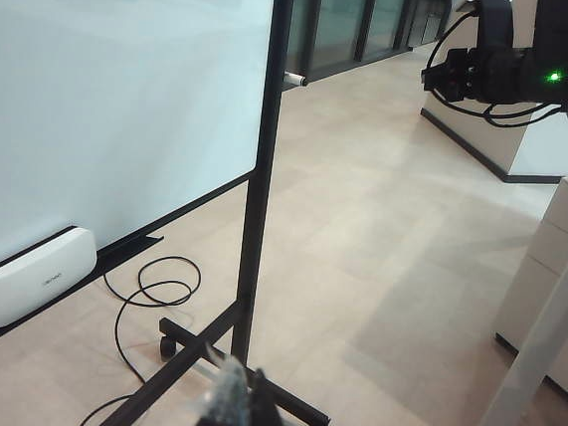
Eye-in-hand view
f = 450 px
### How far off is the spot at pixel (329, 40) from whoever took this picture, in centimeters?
about 391.9 centimeters

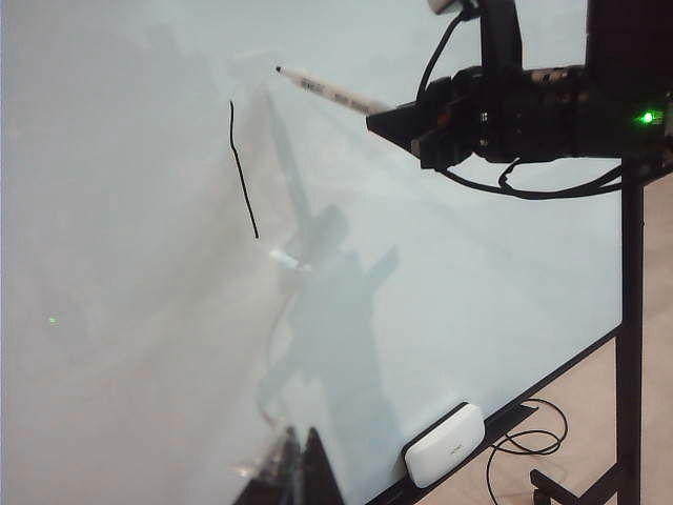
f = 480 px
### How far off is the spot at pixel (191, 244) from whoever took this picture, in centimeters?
about 43.5 centimeters

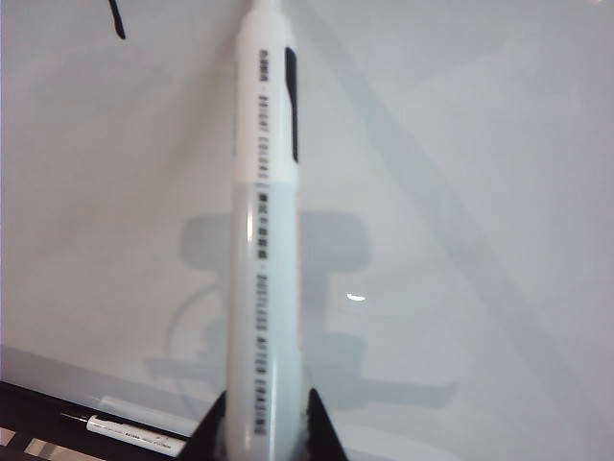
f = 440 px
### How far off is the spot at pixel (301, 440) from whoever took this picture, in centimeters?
about 8.0 centimeters

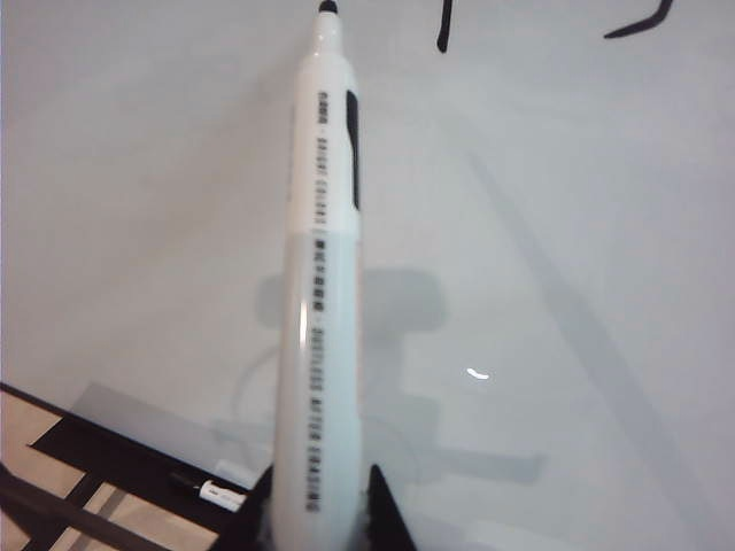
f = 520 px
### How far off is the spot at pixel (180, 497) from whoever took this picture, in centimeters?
about 42.9 centimeters

